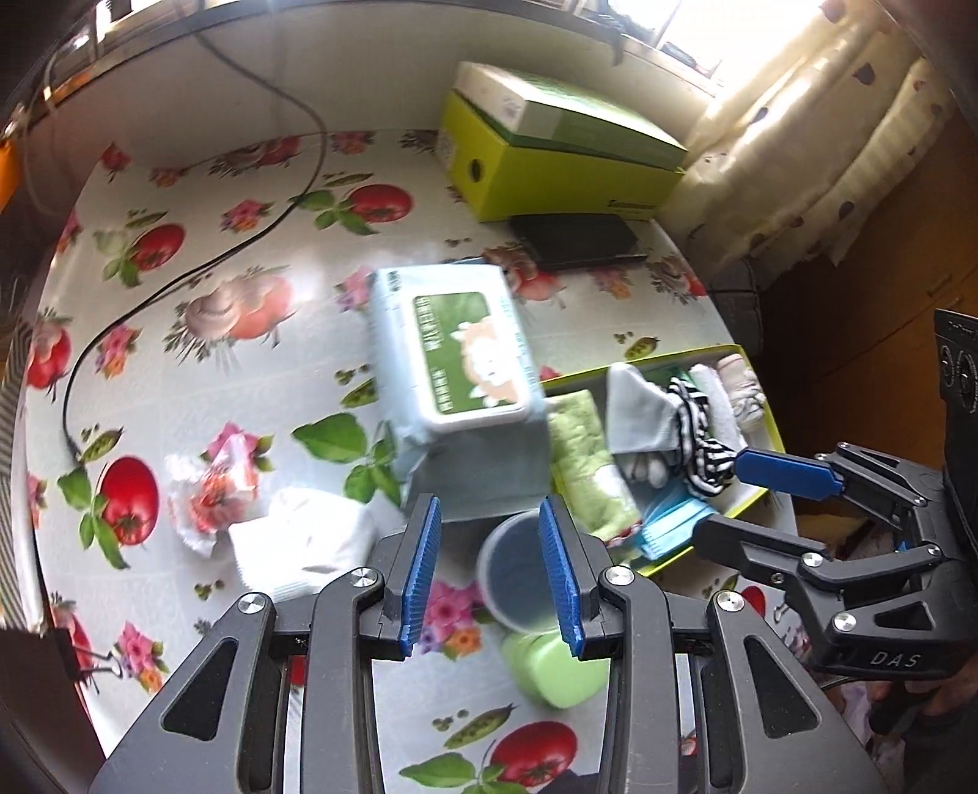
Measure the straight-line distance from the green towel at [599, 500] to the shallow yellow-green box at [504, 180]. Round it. 29 cm
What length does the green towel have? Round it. 10 cm
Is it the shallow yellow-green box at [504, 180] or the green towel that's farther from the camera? The shallow yellow-green box
